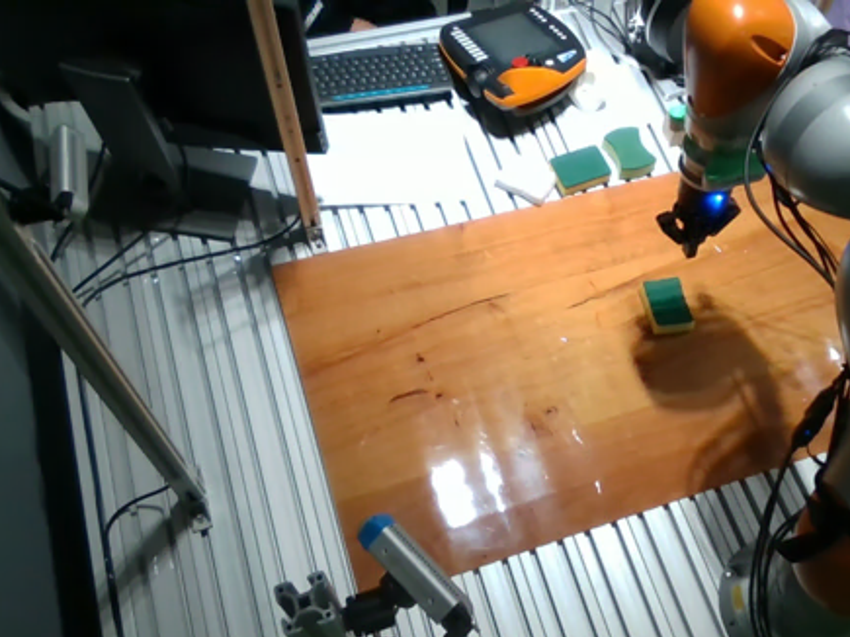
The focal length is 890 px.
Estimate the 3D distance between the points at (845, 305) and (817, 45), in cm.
39.1
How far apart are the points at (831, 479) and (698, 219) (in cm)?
45.6
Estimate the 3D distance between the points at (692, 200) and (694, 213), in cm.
4.1
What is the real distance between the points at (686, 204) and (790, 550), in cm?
49.3
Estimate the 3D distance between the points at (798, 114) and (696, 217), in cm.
37.5
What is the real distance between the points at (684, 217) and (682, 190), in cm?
4.7
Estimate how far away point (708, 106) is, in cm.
105.6
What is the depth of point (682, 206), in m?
1.234
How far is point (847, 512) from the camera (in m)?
0.919
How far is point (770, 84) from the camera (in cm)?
101.3
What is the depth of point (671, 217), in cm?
125.3
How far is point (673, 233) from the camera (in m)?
1.269
